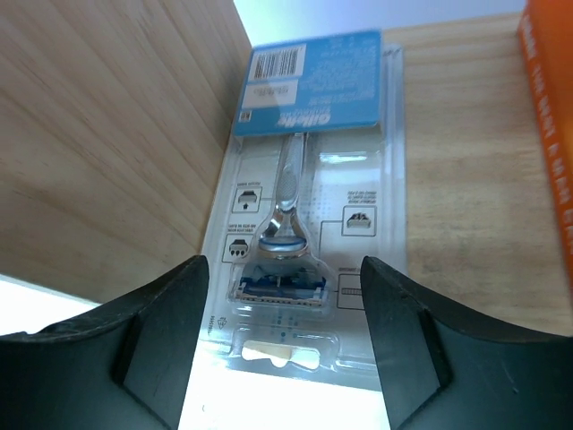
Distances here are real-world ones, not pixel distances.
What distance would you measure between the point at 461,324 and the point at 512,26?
210mm

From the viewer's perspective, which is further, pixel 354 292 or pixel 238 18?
pixel 238 18

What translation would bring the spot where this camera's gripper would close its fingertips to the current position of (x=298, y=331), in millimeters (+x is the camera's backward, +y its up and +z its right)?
(-8, -34, 9)

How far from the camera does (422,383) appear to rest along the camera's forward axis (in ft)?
0.266

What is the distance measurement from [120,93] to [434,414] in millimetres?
144

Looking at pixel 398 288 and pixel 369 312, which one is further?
pixel 369 312

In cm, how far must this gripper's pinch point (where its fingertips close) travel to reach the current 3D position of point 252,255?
2.6

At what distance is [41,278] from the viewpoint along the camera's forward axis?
107 millimetres

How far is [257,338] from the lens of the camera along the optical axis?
162mm

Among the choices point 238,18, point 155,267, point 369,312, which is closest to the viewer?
point 369,312

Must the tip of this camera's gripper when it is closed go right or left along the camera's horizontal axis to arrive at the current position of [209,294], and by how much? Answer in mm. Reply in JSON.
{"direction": "left", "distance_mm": 35}

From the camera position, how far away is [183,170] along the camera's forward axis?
0.582 ft

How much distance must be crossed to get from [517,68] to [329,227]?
137 mm

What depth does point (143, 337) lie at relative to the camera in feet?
0.280

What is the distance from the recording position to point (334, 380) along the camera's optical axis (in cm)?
14.8

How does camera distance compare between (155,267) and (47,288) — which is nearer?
(47,288)

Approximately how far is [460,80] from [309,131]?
0.093 meters

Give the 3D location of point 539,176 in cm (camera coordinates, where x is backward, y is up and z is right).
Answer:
(-16.1, 1.7, 11.8)

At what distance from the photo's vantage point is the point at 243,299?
0.165m

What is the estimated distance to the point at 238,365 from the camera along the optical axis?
160 millimetres

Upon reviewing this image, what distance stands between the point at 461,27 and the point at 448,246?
0.147 metres

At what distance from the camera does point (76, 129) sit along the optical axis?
0.117 meters

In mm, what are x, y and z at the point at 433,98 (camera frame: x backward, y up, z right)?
(-197, 65, 84)

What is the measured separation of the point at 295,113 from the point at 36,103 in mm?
122

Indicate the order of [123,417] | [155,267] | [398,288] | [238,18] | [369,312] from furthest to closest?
[238,18] > [155,267] > [369,312] > [398,288] > [123,417]

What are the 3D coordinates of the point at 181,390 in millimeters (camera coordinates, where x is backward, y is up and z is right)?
(-114, -57, -34)

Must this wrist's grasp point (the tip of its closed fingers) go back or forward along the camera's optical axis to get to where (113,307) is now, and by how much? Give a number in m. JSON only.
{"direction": "back", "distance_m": 0.060}
